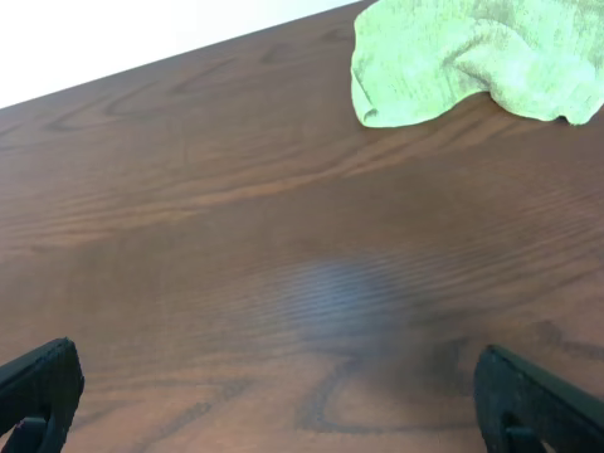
How far would the fingers have to move in a straight line to touch the green cloth at 443,49?
[A] 17in
[B] 10in
=> [A]
